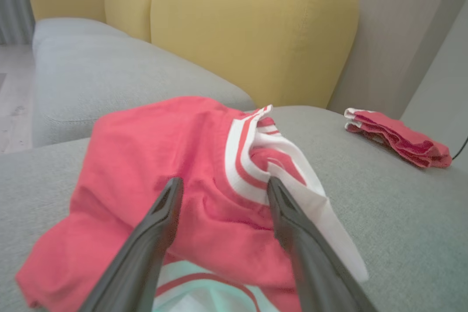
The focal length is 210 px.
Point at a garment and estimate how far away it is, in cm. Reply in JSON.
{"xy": [425, 152], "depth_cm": 32.3}
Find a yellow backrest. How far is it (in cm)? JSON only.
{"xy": [273, 44], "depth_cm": 62.5}
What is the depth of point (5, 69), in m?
1.591
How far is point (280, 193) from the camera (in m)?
0.102
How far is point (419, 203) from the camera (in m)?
0.258
